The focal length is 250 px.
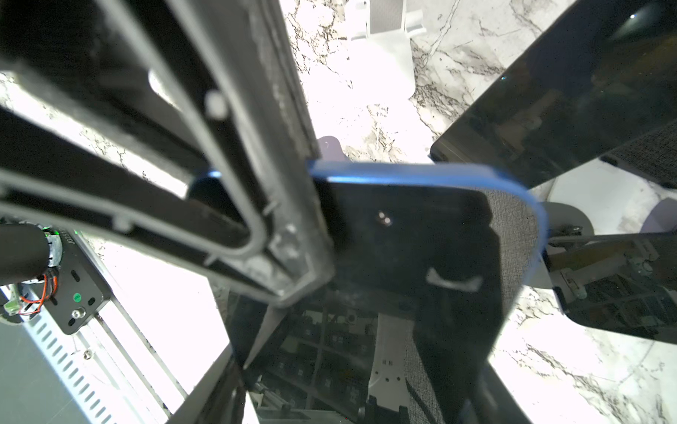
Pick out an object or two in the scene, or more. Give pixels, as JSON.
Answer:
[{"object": "dark screen", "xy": [407, 225]}]

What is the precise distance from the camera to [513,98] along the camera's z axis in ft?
0.520

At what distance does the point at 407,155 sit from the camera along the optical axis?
0.275 m

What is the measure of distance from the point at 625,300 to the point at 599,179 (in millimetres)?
129

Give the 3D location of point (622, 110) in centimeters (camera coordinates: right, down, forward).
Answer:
(14.4, -4.8, 13.3)

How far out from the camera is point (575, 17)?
0.122 metres

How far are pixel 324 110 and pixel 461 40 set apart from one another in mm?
162

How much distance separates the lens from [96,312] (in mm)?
291

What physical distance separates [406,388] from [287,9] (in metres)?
0.346

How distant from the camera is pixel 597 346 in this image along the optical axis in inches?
10.40

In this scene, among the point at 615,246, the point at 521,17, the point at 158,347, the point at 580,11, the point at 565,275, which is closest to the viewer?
the point at 580,11

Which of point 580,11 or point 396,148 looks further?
point 396,148

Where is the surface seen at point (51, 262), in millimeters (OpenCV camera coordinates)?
(-337, 55, 281)

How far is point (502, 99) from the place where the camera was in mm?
162

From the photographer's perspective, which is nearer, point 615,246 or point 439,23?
point 615,246

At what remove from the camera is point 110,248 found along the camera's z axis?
0.966ft

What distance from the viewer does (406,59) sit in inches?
10.51

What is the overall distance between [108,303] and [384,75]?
16.05 inches
